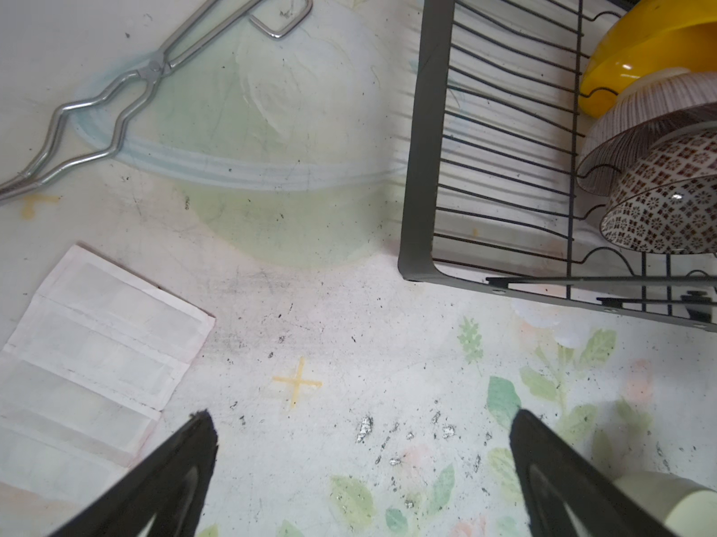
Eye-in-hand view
Who's closer to the camera, the surface at (545, 139) or the surface at (423, 276)?
The surface at (423, 276)
Please tell me the depth of the surface at (36, 437) as seen from the camera.
Approximately 0.17 metres
How far do you reckon the surface at (711, 521) is from the surface at (36, 437)?
Approximately 0.45 metres
How far does the camera sit from the surface at (705, 504)?
Approximately 0.22 metres
what depth is the surface at (209, 216) at
Approximately 0.20 metres
Work out how far the surface at (299, 182) is from the camera's viewpoint.
Approximately 0.22 metres
please estimate depth for the surface at (711, 521)
Approximately 0.23 metres
Distance from the surface at (209, 216) to the surface at (705, 504)?
Approximately 0.41 metres
